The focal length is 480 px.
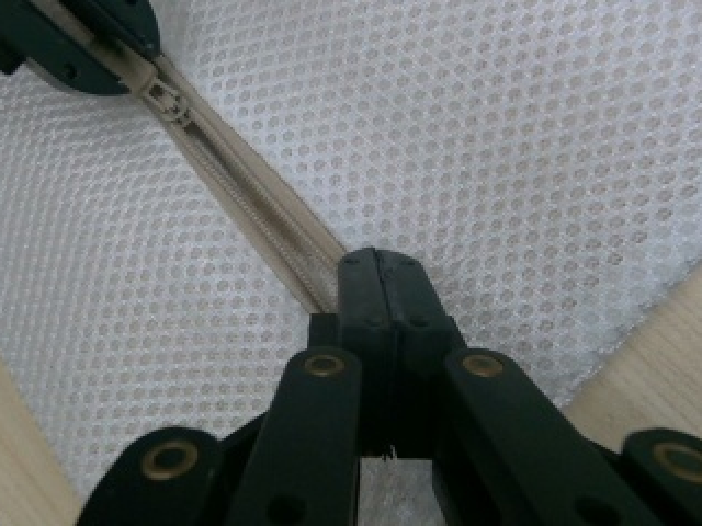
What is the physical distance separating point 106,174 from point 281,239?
0.055 m

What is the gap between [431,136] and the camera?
116 mm

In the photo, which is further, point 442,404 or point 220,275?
point 220,275

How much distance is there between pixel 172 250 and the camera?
122 millimetres

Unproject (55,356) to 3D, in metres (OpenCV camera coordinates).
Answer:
(-0.079, 0.025, 0.124)

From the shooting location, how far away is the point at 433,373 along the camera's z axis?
0.076m

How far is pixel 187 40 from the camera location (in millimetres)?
130

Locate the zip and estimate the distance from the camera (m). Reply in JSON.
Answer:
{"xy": [248, 198], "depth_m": 0.121}

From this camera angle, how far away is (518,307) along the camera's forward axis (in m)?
0.107

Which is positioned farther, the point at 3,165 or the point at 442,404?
the point at 3,165

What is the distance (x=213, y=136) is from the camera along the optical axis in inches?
4.91

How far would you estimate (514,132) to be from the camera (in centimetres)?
11.3

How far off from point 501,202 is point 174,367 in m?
0.089

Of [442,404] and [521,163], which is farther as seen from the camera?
[521,163]

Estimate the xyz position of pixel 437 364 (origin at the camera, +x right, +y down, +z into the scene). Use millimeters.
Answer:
(14, 16, 76)

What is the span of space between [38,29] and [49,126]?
4.0cm

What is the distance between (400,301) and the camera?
0.266ft

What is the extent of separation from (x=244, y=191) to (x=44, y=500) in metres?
0.095
